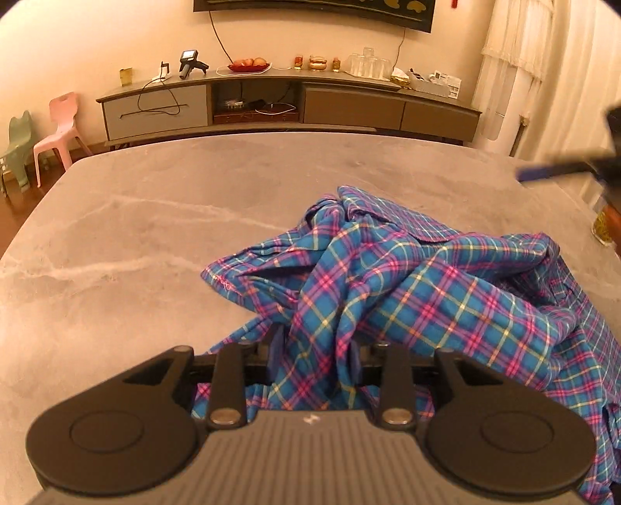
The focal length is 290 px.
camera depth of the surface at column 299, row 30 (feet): 4.2
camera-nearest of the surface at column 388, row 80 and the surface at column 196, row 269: surface at column 196, row 269
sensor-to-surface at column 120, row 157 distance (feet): 1.5
